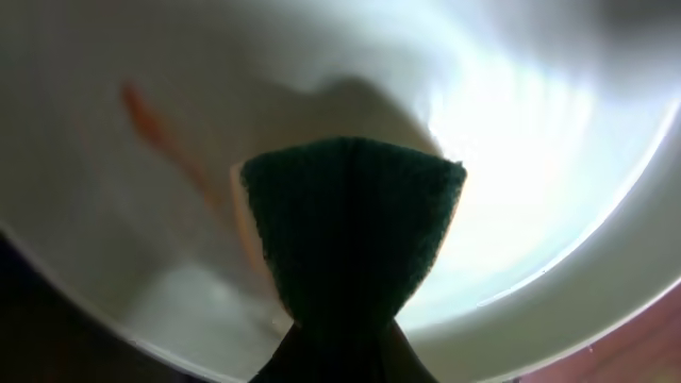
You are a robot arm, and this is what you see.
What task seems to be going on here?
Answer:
Wiping a stained dish
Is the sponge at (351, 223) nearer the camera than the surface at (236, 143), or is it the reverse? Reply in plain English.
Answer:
Of the sponge at (351, 223) and the surface at (236, 143), the shallower in depth is the sponge at (351, 223).
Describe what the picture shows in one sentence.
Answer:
A gripper holds a folded sponge with a dark green face over a round white dish that has an orange-red smear on it.
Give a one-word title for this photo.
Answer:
Cleaning
